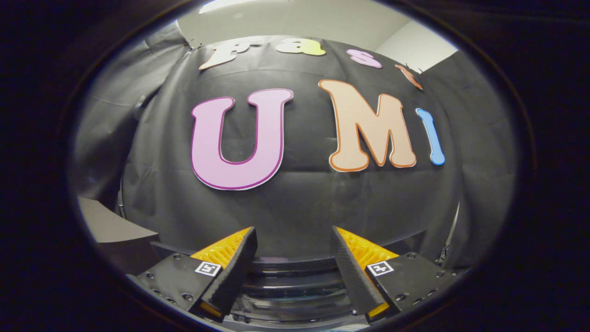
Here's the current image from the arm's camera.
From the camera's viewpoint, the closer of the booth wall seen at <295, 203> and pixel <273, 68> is the booth wall seen at <295, 203>.
